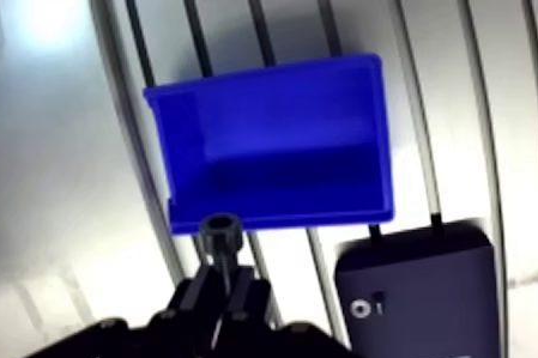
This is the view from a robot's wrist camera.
[request] In this image, is the blue bin at x=273, y=132 narrower than 70 mm? (Y/N)
[reply] N
[request] Find the depth of the blue bin at x=273, y=132.
[reply] ~341 mm
